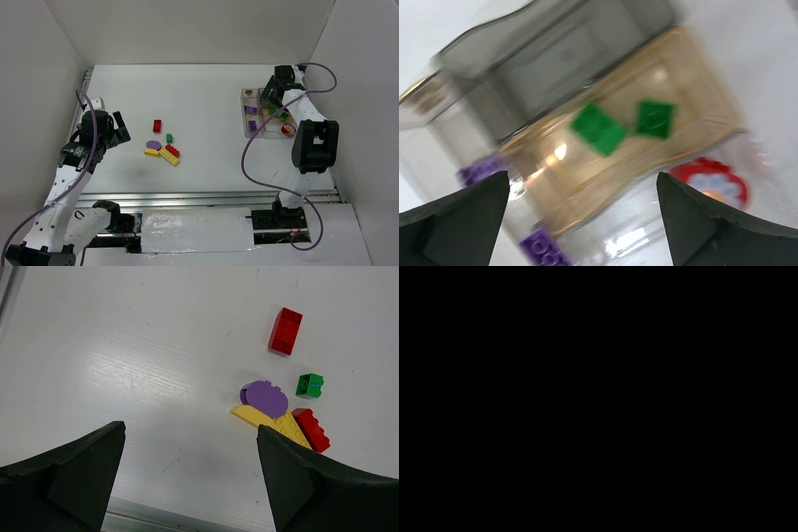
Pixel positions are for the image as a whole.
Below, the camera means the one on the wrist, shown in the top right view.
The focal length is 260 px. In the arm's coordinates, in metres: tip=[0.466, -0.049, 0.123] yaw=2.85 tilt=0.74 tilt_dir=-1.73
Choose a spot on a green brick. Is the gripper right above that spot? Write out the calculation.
Green brick: pixel (597, 128)
Where the gripper would land: (597, 154)
Offset right in the image ≈ 0.001 m
Offset up in the image ≈ 0.022 m
Image right, in the arm's axes = (cos(yaw), sin(yaw)) = (cos(2.85), sin(2.85)) = (-0.958, 0.287)
Image up, in the arm's axes = (-sin(yaw), cos(yaw)) = (-0.287, -0.958)
Move = offset right × image right + offset up × image up = 0.001 × (-0.958, 0.287) + 0.022 × (-0.287, -0.958) = (-0.007, -0.021) m
New position = tip + move = (0.466, -0.049) + (-0.007, -0.021) = (0.459, -0.070) m
Distance to move = √((-0.007)² + (-0.021)²) = 0.022 m
Lined up (within 0.02 m)? 0.022 ≥ 0.02, so no
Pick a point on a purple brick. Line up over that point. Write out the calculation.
Purple brick: pixel (550, 263)
Where the gripper would land: (597, 154)
Offset right in the image ≈ -0.046 m
Offset up in the image ≈ -0.111 m
Image right, in the arm's axes = (cos(yaw), sin(yaw)) = (cos(2.85), sin(2.85)) = (-0.958, 0.287)
Image up, in the arm's axes = (-sin(yaw), cos(yaw)) = (-0.287, -0.958)
Move = offset right × image right + offset up × image up = -0.046 × (-0.958, 0.287) + (-0.111) × (-0.287, -0.958) = (0.076, 0.093) m
New position = tip + move = (0.466, -0.049) + (0.076, 0.093) = (0.542, 0.044) m
Distance to move = √(0.076² + 0.093²) = 0.120 m
Lined up already (within 0.02 m)? 0.120 ≥ 0.02, so no
